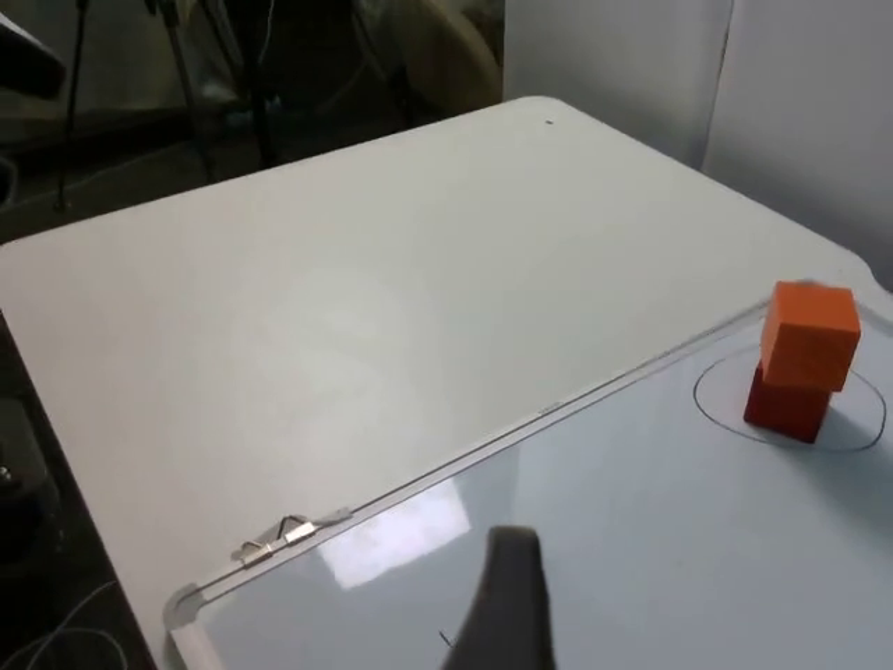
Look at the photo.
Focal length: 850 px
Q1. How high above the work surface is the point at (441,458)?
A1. about 0.000 m

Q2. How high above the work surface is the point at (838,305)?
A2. about 0.108 m

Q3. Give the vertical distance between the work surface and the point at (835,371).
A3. about 0.076 m

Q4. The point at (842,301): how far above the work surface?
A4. about 0.107 m

